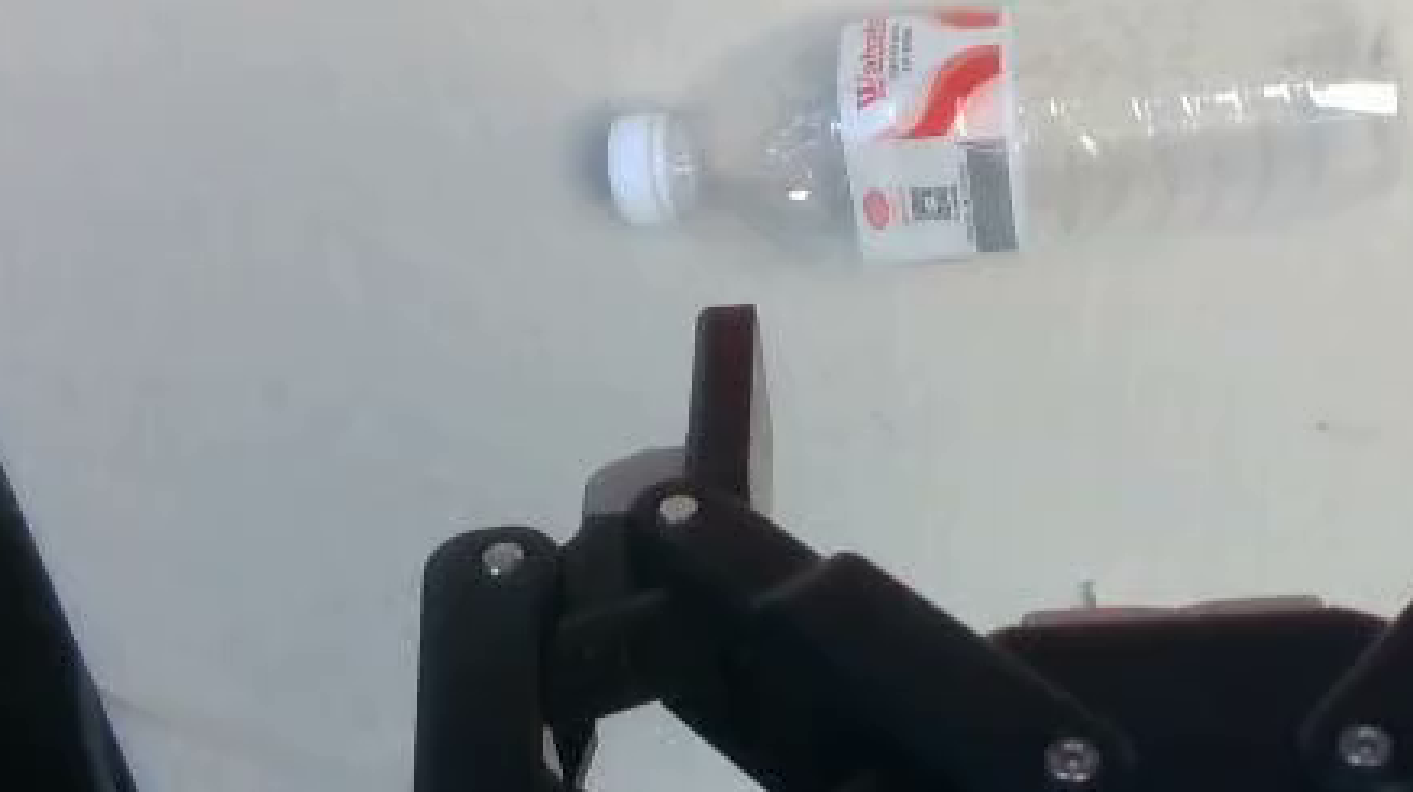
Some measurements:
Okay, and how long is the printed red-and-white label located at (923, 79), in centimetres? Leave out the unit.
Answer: 6.7
